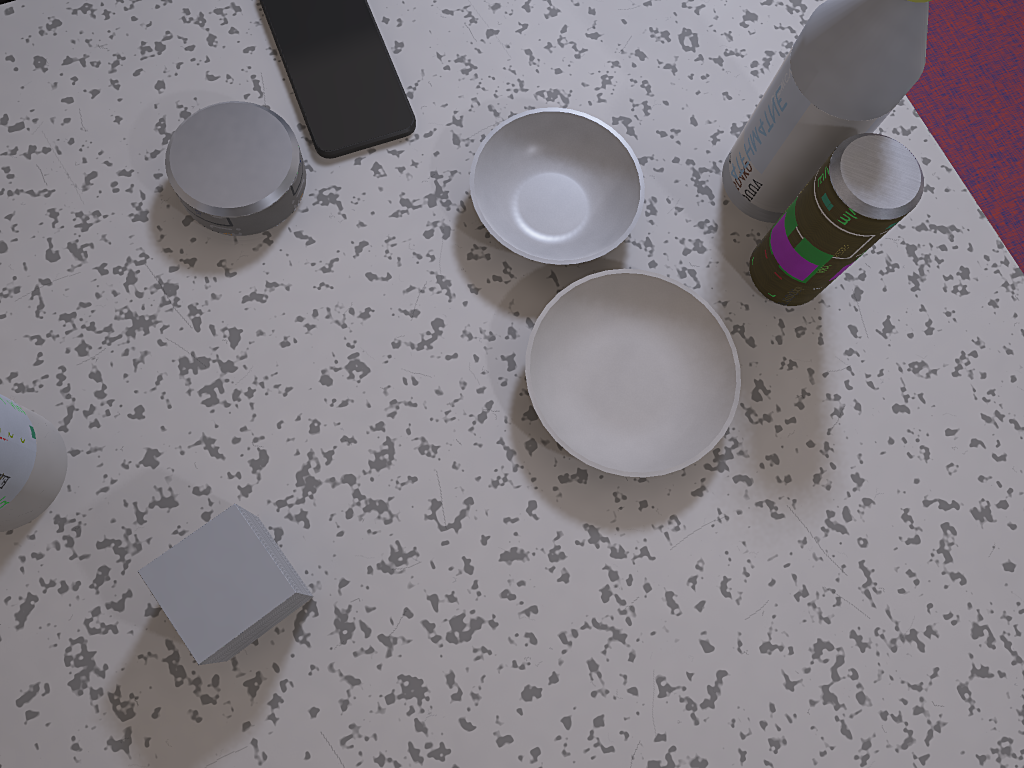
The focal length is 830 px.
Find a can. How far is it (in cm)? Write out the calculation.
Location: (236, 168)
Edges: (206, 107), (267, 229)
Apparent size = √((267 − 206)² + (229 − 107)²) = 136 px
True size ≈ 8.8 cm
Distance = focal length × true size ÷ apparent size = 830 × 8.8 ÷ 136 = 53.7 cm
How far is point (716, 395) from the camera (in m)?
0.528
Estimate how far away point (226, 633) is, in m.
0.426
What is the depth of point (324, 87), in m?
0.580
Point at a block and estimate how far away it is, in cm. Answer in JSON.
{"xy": [225, 585], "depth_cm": 43.2}
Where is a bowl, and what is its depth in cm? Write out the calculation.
Location: (557, 186)
Edges: (470, 176), (643, 195)
Apparent size = √((643 − 470)² + (195 − 176)²) = 174 px
True size ≈ 11.6 cm
Distance = focal length × true size ÷ apparent size = 830 × 11.6 ÷ 174 = 55.3 cm
